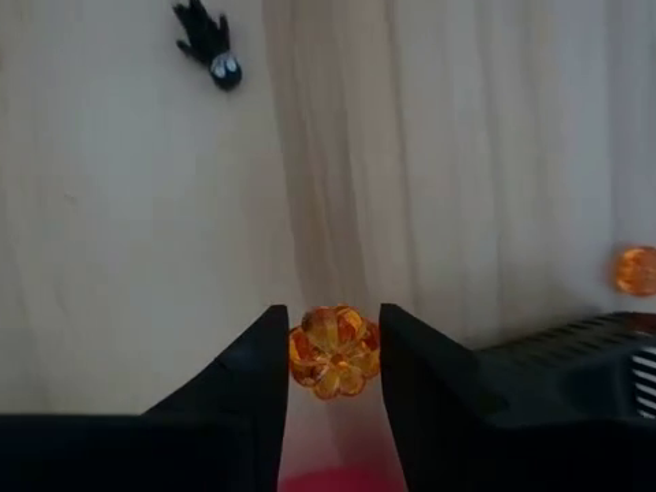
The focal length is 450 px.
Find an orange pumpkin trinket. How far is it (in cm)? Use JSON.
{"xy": [334, 351], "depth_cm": 11.0}
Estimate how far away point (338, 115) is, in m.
0.183
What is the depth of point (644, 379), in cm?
19.2
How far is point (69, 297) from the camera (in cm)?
18.1
